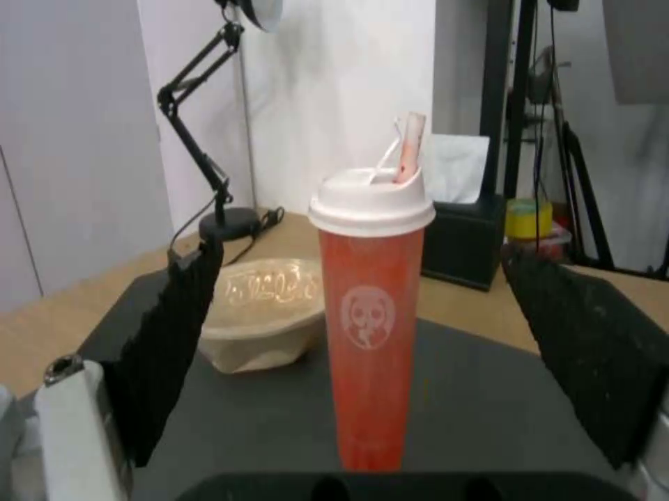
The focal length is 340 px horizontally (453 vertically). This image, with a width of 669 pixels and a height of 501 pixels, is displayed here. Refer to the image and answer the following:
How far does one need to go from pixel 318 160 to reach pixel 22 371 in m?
0.64

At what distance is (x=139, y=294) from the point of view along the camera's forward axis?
84mm

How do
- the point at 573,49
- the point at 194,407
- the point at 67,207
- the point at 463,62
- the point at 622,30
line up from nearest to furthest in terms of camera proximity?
1. the point at 194,407
2. the point at 463,62
3. the point at 67,207
4. the point at 622,30
5. the point at 573,49

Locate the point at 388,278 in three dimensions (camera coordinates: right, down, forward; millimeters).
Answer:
(34, 14, 219)

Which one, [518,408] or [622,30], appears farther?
[622,30]

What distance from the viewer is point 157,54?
42.22 inches

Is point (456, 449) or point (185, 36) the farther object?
point (185, 36)

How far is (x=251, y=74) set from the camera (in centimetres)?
93.5

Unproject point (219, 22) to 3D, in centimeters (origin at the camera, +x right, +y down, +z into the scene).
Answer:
(-32.5, -47.4, 92.8)

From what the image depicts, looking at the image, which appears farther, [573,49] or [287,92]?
[573,49]

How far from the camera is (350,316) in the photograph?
9.16 inches

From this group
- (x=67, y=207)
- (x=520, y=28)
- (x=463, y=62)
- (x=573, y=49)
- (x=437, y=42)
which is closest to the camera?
(x=437, y=42)

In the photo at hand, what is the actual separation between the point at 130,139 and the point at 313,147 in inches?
25.23

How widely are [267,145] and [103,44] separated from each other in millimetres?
547

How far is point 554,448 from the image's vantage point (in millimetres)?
300

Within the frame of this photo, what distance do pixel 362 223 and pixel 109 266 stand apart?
3.715ft

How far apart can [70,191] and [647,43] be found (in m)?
2.15

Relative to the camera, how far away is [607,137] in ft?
8.01

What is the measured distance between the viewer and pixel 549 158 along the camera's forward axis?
8.343 ft

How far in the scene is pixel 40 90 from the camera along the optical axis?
87.8 cm

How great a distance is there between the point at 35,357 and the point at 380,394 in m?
0.49

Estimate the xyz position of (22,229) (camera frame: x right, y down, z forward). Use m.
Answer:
(-0.826, -0.041, 0.878)

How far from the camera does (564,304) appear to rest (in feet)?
0.31
